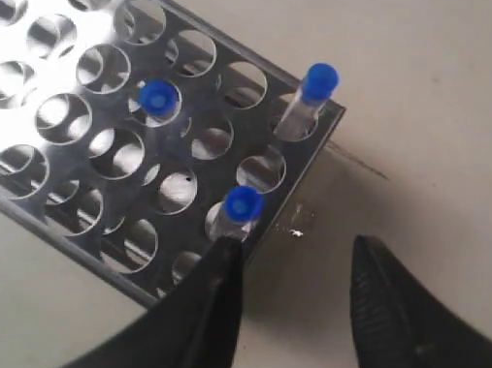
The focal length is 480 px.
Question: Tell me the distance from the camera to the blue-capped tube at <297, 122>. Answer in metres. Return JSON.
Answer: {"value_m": 0.198}

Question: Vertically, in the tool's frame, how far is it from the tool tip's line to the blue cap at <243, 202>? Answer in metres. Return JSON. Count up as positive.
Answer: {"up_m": 0.001}

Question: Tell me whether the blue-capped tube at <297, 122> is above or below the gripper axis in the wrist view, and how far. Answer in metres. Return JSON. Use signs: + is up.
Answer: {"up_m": 0.011}

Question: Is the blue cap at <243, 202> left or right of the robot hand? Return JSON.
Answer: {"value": "left"}

